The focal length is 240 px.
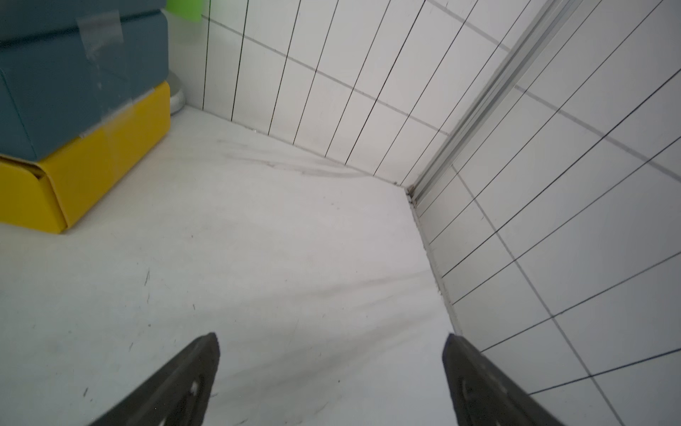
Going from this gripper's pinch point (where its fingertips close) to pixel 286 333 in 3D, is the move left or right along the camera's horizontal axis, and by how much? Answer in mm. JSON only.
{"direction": "left", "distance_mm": 49}

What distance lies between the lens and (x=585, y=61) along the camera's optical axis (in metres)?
0.355

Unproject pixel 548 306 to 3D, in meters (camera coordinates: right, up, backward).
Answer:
(0.303, -0.121, -0.333)

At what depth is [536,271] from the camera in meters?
0.353

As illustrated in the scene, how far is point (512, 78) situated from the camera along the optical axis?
1.436 ft

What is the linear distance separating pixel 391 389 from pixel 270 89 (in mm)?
494

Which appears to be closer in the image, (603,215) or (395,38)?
(603,215)

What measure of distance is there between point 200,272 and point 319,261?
0.477ft

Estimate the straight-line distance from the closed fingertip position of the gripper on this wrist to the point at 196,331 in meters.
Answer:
0.185

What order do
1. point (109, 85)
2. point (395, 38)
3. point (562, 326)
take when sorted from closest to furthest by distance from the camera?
point (109, 85) < point (562, 326) < point (395, 38)

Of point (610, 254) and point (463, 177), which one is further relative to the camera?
point (463, 177)

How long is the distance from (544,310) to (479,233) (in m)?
0.148

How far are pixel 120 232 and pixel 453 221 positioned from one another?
0.546 meters

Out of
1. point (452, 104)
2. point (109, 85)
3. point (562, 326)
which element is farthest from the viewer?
point (452, 104)

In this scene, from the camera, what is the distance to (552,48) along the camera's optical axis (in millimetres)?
399

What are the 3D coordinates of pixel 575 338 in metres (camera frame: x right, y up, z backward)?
(0.307, -0.147, -0.299)

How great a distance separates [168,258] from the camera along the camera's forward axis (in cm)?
25.3

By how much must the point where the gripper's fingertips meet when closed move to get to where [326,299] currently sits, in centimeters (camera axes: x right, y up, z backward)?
(-0.8, -4.9, -20.2)

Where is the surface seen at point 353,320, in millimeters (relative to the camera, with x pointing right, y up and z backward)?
(26, -122, -292)

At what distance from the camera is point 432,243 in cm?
53.8

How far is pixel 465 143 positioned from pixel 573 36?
0.206 m

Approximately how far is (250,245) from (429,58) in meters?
0.440

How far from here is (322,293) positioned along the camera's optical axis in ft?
0.983

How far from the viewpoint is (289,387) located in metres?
0.219

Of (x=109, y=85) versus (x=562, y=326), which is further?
(x=562, y=326)

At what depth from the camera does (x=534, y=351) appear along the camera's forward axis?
0.335 metres

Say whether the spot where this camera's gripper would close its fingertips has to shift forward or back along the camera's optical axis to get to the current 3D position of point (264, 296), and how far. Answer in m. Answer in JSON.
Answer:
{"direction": "forward", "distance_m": 0.172}
